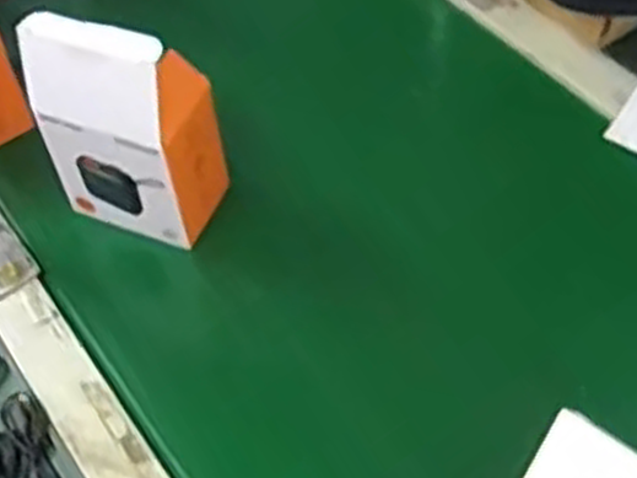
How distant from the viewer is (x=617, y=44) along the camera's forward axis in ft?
2.45

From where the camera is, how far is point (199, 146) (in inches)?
25.39

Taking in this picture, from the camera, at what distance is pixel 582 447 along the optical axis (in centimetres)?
43.6

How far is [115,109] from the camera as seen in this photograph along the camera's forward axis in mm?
581

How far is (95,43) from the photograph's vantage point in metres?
0.56

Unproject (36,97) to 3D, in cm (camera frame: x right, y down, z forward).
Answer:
(-17.8, -8.9, 60.0)

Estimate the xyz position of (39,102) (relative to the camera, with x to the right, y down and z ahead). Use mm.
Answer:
(-176, -86, 601)

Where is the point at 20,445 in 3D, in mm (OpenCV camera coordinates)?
(-179, 122, 590)

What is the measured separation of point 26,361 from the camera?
0.63 m

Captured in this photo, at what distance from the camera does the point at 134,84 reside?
0.56 metres

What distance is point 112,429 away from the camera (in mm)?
599

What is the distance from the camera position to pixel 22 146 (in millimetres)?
759
